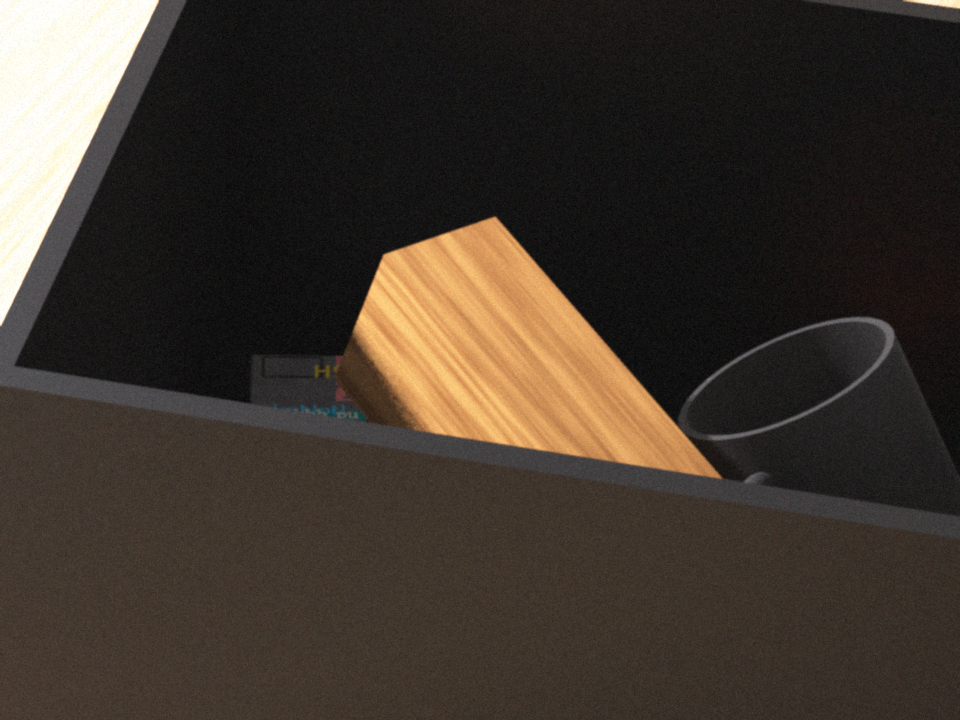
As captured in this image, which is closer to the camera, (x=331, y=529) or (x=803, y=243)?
(x=331, y=529)

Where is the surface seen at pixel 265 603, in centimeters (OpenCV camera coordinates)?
(-7.1, 8.1, 101.0)

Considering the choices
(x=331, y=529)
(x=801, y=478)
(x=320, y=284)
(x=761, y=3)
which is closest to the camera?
(x=331, y=529)

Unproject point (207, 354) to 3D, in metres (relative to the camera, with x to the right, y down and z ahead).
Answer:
(-0.115, -0.002, 1.291)

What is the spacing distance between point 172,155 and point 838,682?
344 millimetres

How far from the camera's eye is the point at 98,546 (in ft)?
3.31

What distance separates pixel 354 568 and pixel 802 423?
0.16 meters

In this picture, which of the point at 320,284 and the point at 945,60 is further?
the point at 320,284

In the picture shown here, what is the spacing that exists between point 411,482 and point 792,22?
304 millimetres

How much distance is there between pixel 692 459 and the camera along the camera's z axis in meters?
1.04

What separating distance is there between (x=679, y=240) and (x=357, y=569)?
30.7 centimetres

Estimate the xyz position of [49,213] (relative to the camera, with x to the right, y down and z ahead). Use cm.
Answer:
(-19.8, -6.7, 140.1)

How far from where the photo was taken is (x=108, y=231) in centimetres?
107.8

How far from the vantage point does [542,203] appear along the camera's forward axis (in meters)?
1.25

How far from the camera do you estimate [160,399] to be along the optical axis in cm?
96.9

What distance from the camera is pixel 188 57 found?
45.82 inches

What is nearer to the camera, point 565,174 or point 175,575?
point 175,575

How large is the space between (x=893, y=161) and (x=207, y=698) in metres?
0.36

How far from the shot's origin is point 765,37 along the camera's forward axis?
3.872 feet

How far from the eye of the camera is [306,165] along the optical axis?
4.132 ft

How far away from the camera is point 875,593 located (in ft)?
3.15

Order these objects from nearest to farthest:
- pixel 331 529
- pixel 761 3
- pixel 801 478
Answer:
pixel 331 529 < pixel 801 478 < pixel 761 3

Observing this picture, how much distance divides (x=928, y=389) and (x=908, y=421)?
0.22 m
